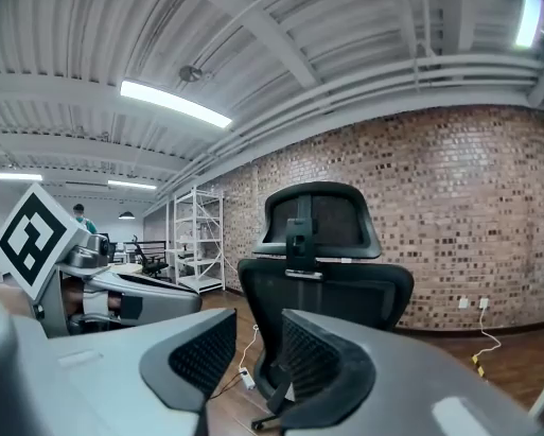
**Estimate depth: the chair at pixel (326, 275). (in cm) Digits only.**
36

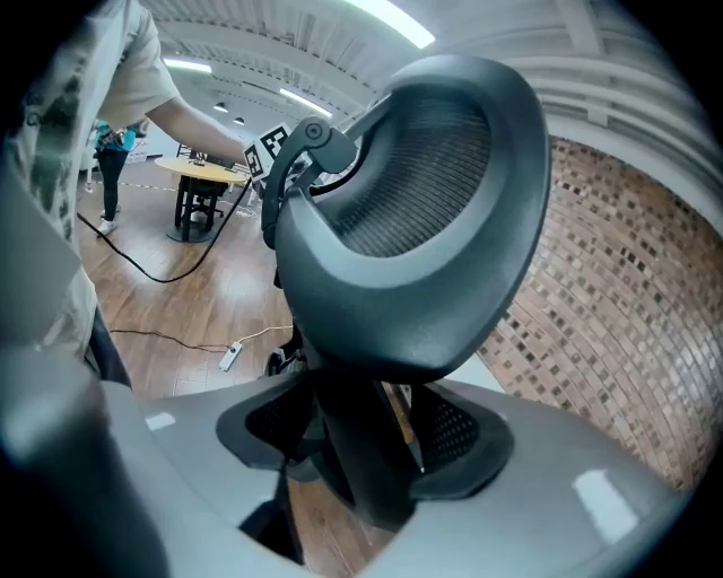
**Estimate depth: the spot at pixel (242, 228). (in cm) Digits only.**
212

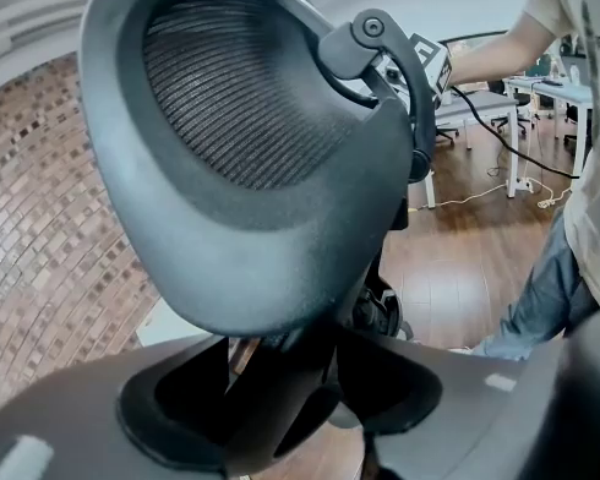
**Estimate depth: the spot at pixel (445, 322). (in cm) Digits only.**
81

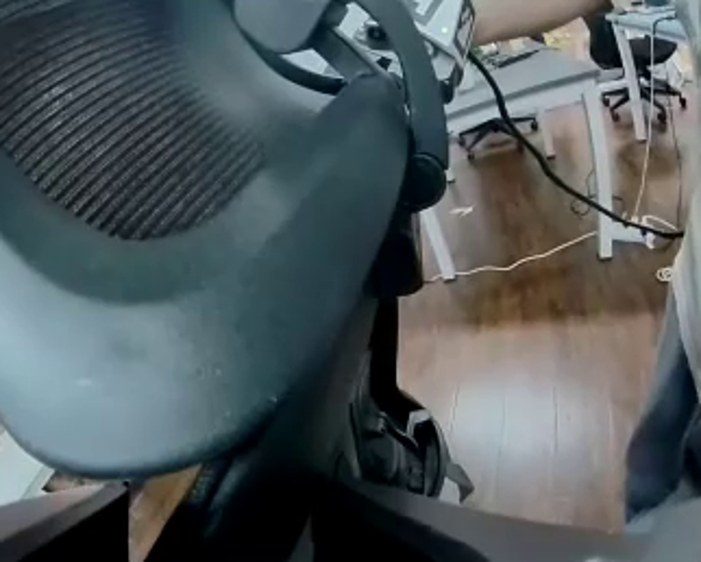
**Estimate depth: the spot at pixel (471, 323). (in cm) Digits only.**
143

